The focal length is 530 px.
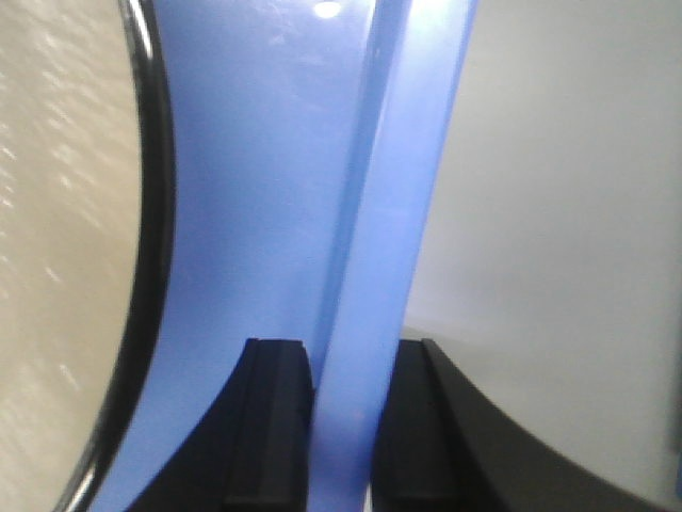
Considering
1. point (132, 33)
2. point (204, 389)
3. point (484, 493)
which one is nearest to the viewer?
point (484, 493)

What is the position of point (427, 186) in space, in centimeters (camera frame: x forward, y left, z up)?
(12.0, -2.0, 1.2)

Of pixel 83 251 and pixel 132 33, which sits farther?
pixel 83 251

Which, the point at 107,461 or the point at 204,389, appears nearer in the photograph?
the point at 107,461

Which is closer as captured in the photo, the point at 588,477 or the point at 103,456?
the point at 588,477

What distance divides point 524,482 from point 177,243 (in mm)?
129

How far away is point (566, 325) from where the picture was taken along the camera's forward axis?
1004 mm

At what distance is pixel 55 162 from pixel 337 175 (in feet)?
0.250

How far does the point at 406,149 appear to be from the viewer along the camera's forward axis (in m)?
0.115

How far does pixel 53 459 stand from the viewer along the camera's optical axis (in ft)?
0.421

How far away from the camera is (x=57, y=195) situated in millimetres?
131

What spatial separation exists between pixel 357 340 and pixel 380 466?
1.01 inches

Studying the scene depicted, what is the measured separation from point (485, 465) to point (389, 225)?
0.192 feet

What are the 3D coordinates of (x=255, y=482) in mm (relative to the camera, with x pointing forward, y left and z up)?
(70, 11, -32)

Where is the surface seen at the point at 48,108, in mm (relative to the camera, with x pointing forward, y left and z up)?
(127, 70, 31)

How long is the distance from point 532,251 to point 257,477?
1.025m

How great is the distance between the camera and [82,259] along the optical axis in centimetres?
13.2

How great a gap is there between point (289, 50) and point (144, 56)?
0.231 feet

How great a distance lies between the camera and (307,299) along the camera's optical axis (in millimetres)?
170

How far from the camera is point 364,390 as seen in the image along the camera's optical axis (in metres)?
0.097

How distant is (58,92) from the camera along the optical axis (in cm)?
12.5

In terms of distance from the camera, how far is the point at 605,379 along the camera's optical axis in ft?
3.270

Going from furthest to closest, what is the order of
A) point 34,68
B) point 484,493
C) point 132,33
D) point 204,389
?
point 204,389 → point 34,68 → point 132,33 → point 484,493
